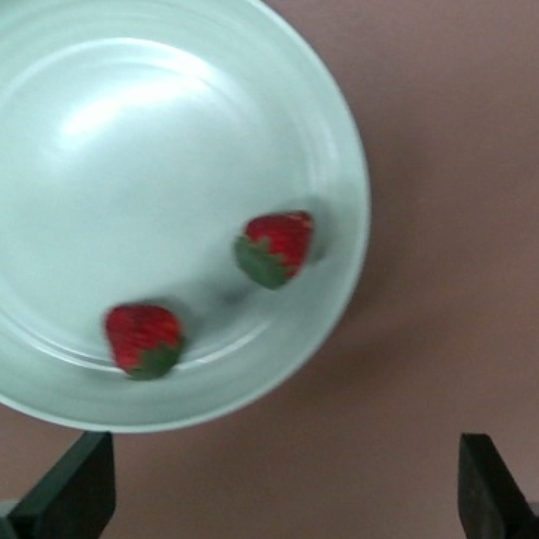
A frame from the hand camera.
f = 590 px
Horizontal move in the image needed to bring the pale green plate located at <77, 127> to the small red strawberry located at <271, 247>: right.
For the pale green plate located at <77, 127> versus the small red strawberry located at <271, 247> in the camera frame, the vertical direction is up.
